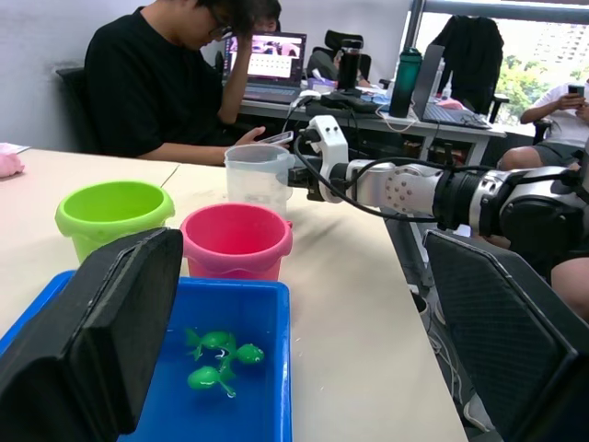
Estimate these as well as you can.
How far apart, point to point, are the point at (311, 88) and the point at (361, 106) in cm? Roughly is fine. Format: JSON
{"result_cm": 26}
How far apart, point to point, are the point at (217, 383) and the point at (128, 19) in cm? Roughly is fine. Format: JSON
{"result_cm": 94}
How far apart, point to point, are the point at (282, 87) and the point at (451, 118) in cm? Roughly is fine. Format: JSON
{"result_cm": 62}
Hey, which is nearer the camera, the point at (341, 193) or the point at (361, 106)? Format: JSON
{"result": "point at (341, 193)"}
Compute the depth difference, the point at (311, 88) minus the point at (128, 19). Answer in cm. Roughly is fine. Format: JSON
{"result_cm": 46}
